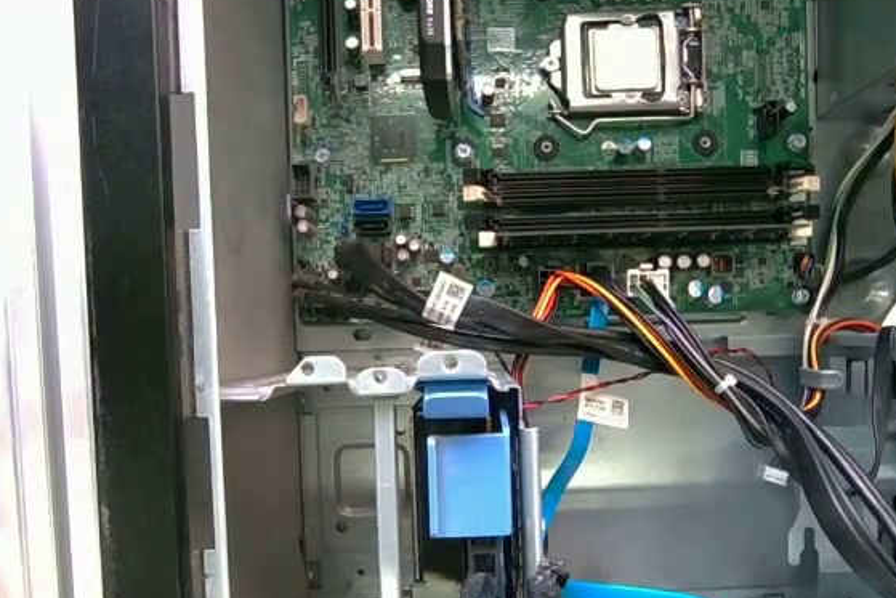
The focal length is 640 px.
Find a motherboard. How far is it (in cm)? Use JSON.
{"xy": [508, 124], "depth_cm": 29.6}
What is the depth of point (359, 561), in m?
0.316
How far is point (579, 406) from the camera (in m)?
0.257
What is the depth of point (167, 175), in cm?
14.4
